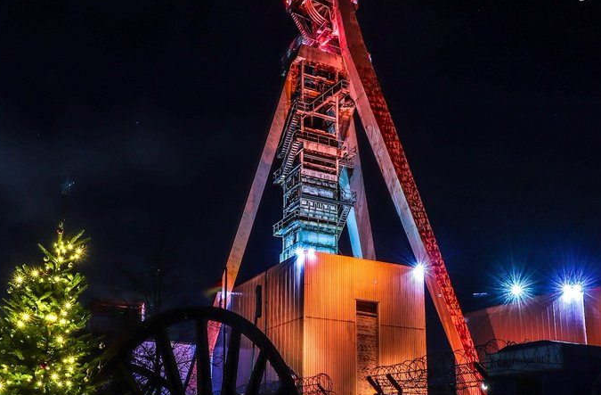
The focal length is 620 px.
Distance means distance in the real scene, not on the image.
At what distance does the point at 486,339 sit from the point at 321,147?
19.6m

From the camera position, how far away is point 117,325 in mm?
37581

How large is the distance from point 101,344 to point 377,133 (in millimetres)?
30621

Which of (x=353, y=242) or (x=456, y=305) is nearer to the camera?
(x=456, y=305)

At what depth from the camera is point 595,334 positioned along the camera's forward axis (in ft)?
124

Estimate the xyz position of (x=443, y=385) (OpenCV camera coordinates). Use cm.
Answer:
(345, 453, 1431)

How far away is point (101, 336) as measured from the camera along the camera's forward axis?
1128 centimetres

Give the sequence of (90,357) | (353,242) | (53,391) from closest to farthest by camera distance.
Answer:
1. (53,391)
2. (90,357)
3. (353,242)

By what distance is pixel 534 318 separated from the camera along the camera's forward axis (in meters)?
40.7

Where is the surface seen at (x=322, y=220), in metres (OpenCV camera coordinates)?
(1.71, 1.73, 46.00)

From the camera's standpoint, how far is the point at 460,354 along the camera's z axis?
107 feet

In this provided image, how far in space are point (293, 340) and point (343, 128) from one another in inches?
779

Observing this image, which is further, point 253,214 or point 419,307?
point 253,214

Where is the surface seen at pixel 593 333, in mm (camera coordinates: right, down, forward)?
(19079, 8808, 37627)

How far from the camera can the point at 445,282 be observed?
36.5m

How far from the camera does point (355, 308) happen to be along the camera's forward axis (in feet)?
123

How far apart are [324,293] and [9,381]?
2758 centimetres

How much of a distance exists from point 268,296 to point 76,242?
2989cm

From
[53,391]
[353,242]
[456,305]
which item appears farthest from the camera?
[353,242]

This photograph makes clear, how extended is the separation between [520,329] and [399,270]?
34.1 ft

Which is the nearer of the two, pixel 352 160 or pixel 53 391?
pixel 53 391

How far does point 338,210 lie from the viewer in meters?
47.3

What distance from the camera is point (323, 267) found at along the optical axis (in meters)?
37.4
